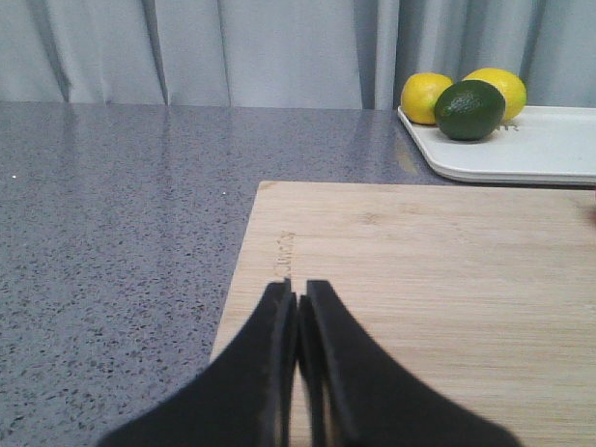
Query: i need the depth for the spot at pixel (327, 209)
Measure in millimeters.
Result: 325 mm
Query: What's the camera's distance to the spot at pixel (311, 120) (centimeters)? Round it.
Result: 61 cm
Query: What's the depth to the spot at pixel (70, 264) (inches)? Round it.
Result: 11 in
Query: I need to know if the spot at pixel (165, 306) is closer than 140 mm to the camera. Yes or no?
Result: no
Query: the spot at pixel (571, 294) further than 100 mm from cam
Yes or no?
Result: yes
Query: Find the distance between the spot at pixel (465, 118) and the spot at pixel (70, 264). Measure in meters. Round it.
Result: 0.39 m
